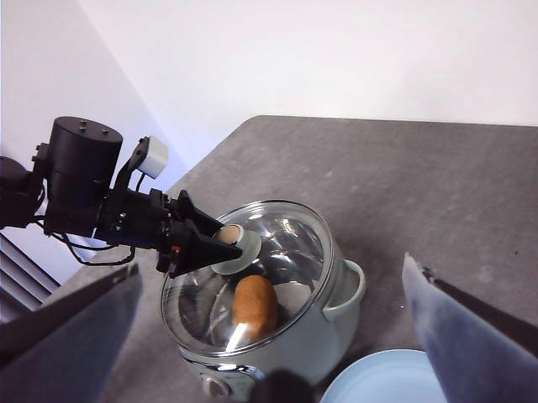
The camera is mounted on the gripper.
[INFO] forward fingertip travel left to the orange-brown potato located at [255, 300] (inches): 11.4
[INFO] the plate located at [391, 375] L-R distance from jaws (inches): right by 5.3
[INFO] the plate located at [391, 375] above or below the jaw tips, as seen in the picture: below
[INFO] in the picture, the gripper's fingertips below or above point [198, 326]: above
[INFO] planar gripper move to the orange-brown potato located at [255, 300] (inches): left by 1.0 / down by 8.7
